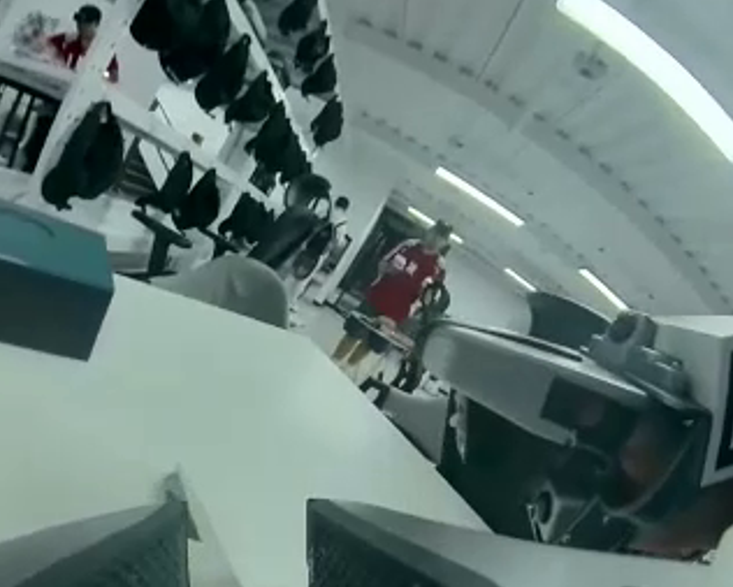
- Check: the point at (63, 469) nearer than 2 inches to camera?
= No
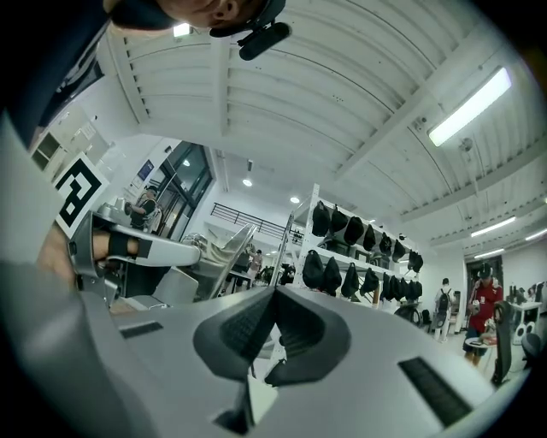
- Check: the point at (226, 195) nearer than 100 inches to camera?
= No
